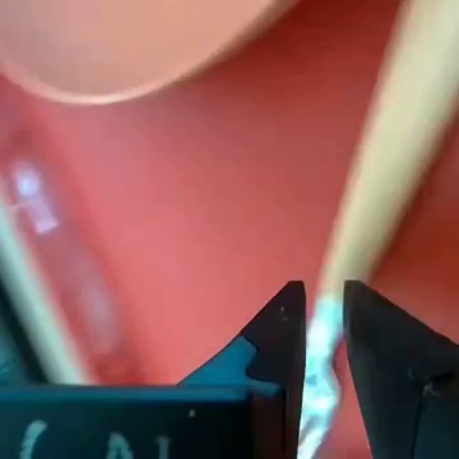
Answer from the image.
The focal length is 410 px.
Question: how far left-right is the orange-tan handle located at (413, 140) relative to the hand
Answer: 2 centimeters to the right

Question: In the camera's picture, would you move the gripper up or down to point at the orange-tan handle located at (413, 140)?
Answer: up

